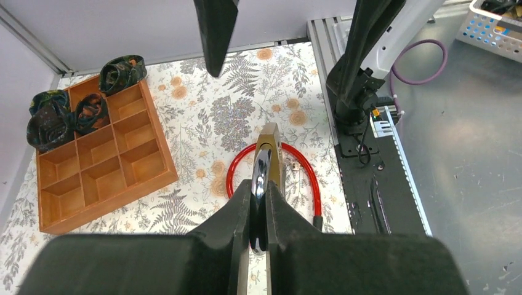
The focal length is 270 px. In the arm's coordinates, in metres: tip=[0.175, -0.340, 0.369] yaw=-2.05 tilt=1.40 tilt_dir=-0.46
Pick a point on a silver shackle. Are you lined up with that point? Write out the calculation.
Silver shackle: at (261, 169)
Going straight down, the gripper lands at: (258, 183)
Offset right in the image ≈ 0.004 m
Offset up in the image ≈ 0.002 m
Image right, in the arm's axes = (cos(yaw), sin(yaw)) = (cos(-2.05), sin(-2.05)) = (-0.461, -0.887)
Image up, in the arm's axes = (-sin(yaw), cos(yaw)) = (0.887, -0.461)
Move = offset right * image right + offset up * image up = 0.004 * (-0.461, -0.887) + 0.002 * (0.887, -0.461) = (0.000, -0.004) m
Target = tip + move = (0.175, -0.340) + (0.000, -0.004) = (0.175, -0.344) m
Distance to move = sqrt(0.000^2 + (-0.004)^2) = 0.004 m
Lined up (within 0.02 m)? 0.004 < 0.02, so yes
